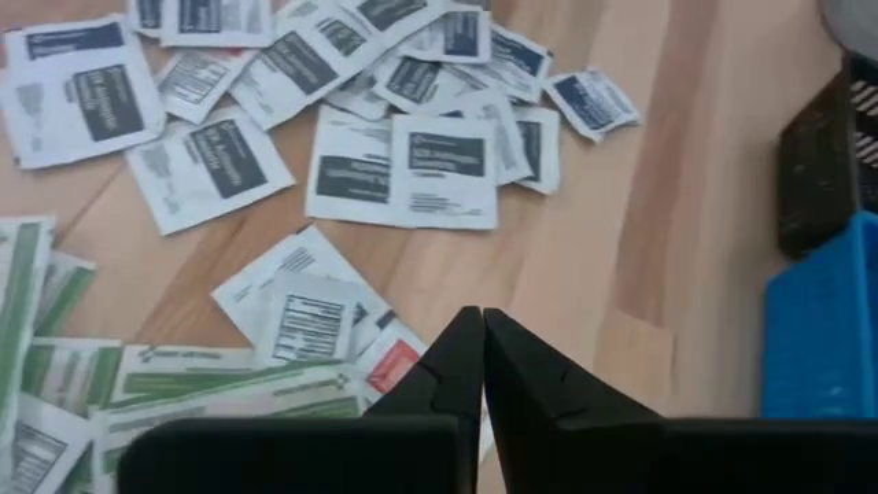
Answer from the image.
### Taking the point where the gripper's fingers meet when closed as the origin, give the x, y, z location of the green-striped packet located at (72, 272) in centimeters along the camera axes, x right, y down, z forward.
(-15.0, -0.9, 5.8)

